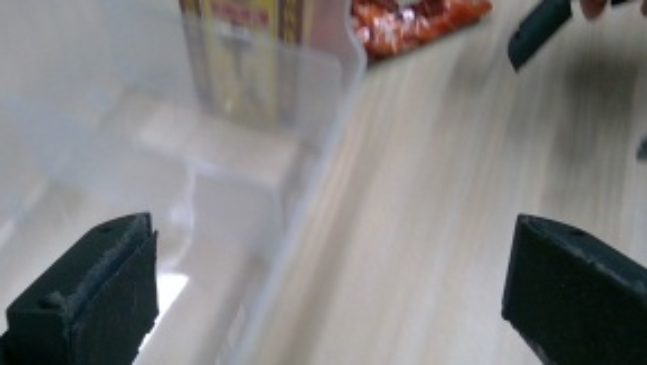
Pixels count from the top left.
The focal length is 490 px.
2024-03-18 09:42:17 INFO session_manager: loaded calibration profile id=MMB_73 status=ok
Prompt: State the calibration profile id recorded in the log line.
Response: The calibration profile id is MMB_73.

Prompt: Guess how far the point at x=151, y=204 is from the lens. Use mm. Reply in plain English.
Response: It's roughly 225mm from the lens.

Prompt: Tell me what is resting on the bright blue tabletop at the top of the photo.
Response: The tabletop is not bright blue but a pale, light wood color, and a shiny reddish-orange packet rests on it near the top.

Prompt: How much distance separates the camera from the box at pixel x=240, y=21? Use mm. Reply in plain English.
Response: Maybe 225mm.

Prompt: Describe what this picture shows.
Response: A blurry close-up shows two dark gripper fingers over a pale wood-grain surface, with a clear plastic container holding a yellowish box on the left, a shiny reddish-orange packet at the top, and part of a hand near a dark object at the upper right.

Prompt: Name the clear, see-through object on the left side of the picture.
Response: A clear plastic container

